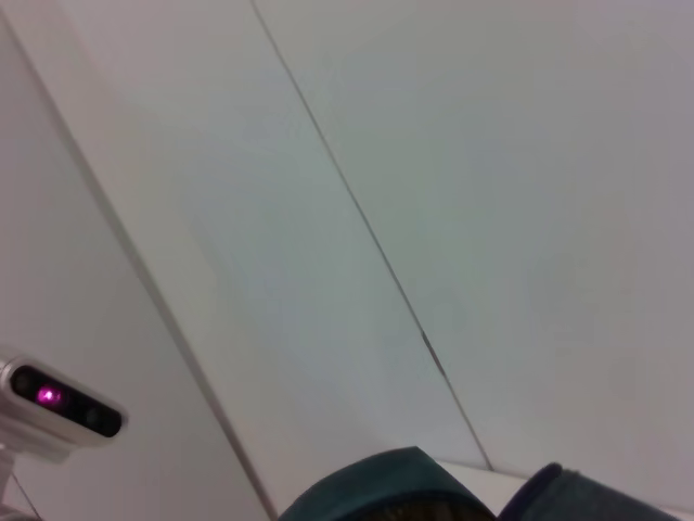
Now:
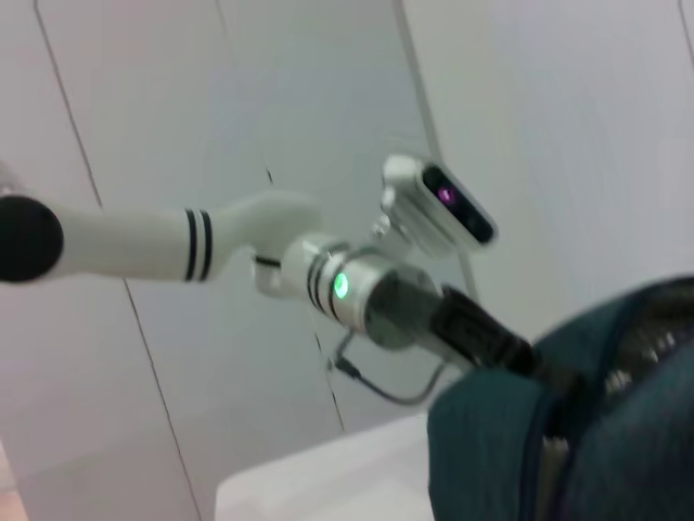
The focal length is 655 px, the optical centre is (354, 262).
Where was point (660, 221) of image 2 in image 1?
[372, 360]
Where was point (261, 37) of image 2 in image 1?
out of view
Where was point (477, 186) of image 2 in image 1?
[190, 321]
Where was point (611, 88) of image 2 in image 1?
[283, 225]
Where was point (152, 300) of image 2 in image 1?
out of view
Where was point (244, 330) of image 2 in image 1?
out of view
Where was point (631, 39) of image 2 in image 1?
[287, 176]
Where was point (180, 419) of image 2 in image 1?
out of view
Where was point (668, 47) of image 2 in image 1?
[324, 184]
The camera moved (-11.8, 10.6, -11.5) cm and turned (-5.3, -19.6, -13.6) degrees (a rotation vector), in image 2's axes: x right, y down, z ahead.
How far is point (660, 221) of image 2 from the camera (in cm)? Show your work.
Match in image 1: (372, 360)
Lens distortion: small
Corrected for the turn = (372, 360) rotated by (5.3, 19.6, 13.6) degrees = (586, 332)
Disparity in y = 332 - 221 = 111 px
Pixels from centre = 332 - 262 = 70 px
Depth = (focal length * move down - pixels from centre * move ahead) / disparity = (655 * 10.6 - 70 * (-11.5)) / 111 = (6943 - (-805)) / 111 = 7748 / 111 = 69.8 cm
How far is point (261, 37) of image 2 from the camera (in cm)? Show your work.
Match in image 1: out of view, so can't triangulate
Estimated depth ~ 137.1 cm
